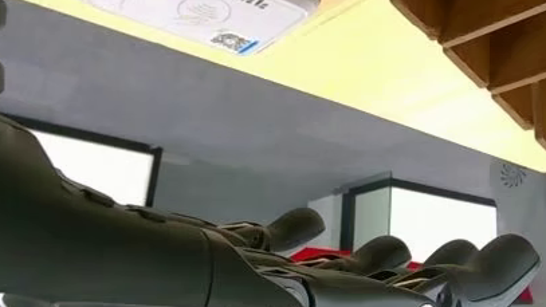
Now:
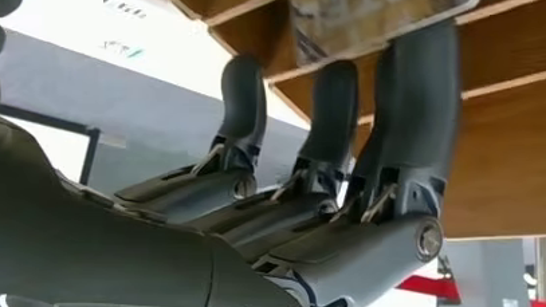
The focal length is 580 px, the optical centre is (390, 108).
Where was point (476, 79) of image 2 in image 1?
out of view
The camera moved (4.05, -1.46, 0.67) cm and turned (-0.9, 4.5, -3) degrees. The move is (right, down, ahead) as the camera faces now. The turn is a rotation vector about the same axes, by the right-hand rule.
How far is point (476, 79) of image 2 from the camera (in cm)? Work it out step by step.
Same point in image 1: out of view, so can't triangulate
Depth: about 15.4 cm
